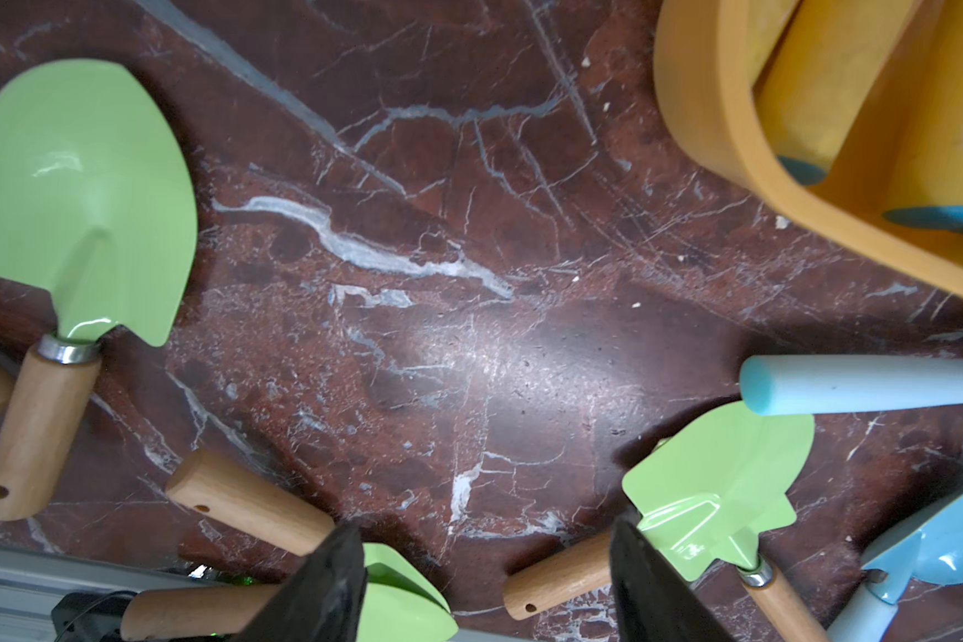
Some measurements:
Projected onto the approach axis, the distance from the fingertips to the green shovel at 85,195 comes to 9.2 centimetres.
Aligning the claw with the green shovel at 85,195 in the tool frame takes 15.8 centimetres to the left and 6.6 centimetres up.
